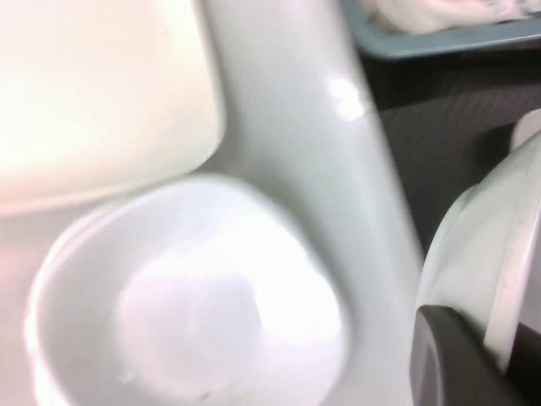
- point (460, 305) range from camera: 10.8 cm.
- sensor-to-point (237, 344) distance: 22.8 cm.
- point (460, 305) ↔ point (384, 119) distance: 32.6 cm.
- point (57, 295) z distance from camera: 19.4 cm.
- point (40, 228)/point (503, 310) farther from lens: Point (40, 228).
- camera depth of point (435, 224): 42.0 cm.
- point (384, 119) depth estimate: 41.6 cm.
